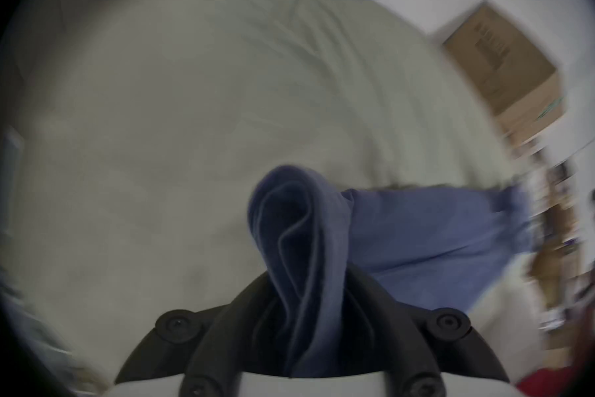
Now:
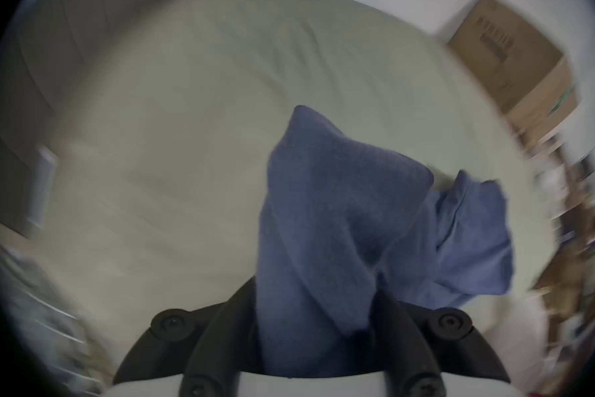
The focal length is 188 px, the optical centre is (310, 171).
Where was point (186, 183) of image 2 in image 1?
[196, 174]
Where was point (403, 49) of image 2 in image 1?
[411, 43]
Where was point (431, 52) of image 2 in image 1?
[432, 50]
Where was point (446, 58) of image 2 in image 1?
[443, 57]
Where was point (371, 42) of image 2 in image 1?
[385, 31]
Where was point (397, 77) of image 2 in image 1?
[414, 69]
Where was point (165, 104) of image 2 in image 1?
[160, 65]
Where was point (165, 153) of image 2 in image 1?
[159, 129]
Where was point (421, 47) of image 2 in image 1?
[423, 43]
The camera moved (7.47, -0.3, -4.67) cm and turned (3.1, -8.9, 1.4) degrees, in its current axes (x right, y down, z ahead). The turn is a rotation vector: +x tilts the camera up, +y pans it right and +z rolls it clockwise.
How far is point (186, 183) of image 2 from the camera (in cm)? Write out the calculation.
Match in image 1: (196, 174)
Lens distortion: too large to triangulate
Depth by eye ≈ 18.1 cm
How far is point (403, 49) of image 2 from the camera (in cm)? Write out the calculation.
Match in image 1: (411, 43)
Lens distortion: too large to triangulate
Depth by eye ≈ 42.3 cm
